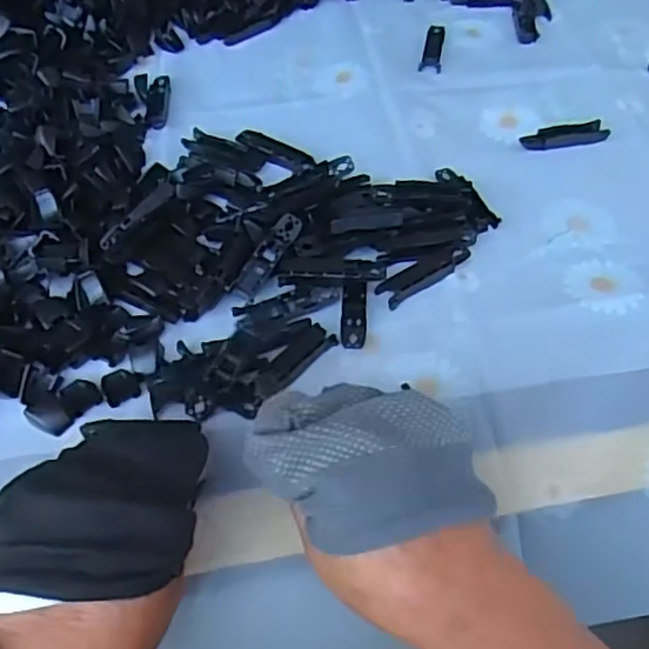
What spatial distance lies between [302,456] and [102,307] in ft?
0.64

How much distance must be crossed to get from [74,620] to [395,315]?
0.781ft

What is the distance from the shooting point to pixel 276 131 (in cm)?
53.1

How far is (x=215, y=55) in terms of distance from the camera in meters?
0.59

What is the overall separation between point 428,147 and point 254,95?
0.15m

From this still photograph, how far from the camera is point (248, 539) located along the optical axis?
33.5cm

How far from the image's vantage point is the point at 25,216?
0.45 metres

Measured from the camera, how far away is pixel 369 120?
1.750 feet

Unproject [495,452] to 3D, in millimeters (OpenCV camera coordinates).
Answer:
(91, 68, 368)

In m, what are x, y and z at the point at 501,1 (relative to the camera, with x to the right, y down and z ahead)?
(0.163, -0.298, 0.640)

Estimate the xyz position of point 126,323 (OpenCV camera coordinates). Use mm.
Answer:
(-120, 0, 420)

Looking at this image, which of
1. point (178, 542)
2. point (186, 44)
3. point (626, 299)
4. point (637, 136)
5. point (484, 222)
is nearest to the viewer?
point (178, 542)

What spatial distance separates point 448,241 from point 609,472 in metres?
0.17

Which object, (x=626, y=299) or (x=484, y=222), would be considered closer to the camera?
(x=626, y=299)

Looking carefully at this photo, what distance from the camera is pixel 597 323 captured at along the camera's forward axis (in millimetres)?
409

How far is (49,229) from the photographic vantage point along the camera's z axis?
444 millimetres

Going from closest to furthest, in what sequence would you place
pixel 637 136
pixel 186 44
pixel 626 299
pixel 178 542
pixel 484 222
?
pixel 178 542
pixel 626 299
pixel 484 222
pixel 637 136
pixel 186 44

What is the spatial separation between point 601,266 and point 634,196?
0.08 meters

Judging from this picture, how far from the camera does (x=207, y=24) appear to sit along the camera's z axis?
61.4 cm

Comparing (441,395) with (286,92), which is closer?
(441,395)

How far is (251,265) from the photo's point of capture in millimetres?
426

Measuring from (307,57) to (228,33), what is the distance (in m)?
0.08

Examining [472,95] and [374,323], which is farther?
[472,95]
